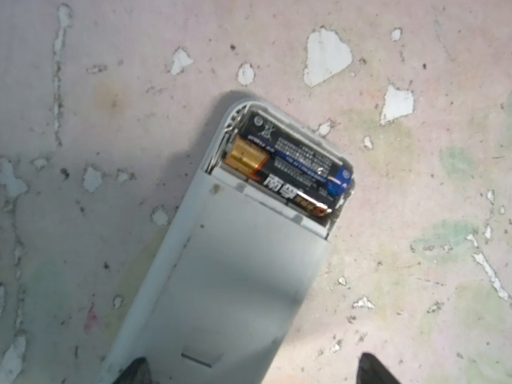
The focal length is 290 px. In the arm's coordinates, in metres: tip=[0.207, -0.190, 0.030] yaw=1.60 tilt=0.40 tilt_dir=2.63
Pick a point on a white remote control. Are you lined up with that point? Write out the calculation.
White remote control: at (233, 275)
Going straight down, the gripper lands at: (243, 352)
Gap right in the picture ≈ -0.003 m
Gap up in the picture ≈ 0.026 m
Picture right, in the arm's axes = (cos(yaw), sin(yaw)) = (cos(1.60), sin(1.60)) = (-0.029, 1.000)
Picture up, in the arm's axes = (-sin(yaw), cos(yaw)) = (-1.000, -0.029)
Move = gap right * picture right + gap up * picture up = -0.003 * (-0.029, 1.000) + 0.026 * (-1.000, -0.029) = (-0.026, -0.004) m
Goal = tip + move = (0.207, -0.190) + (-0.026, -0.004) = (0.181, -0.194) m
Distance to move = sqrt((-0.026)^2 + (-0.004)^2) = 0.026 m
Lined up (within 0.02 m)? 0.026 >= 0.02, so no
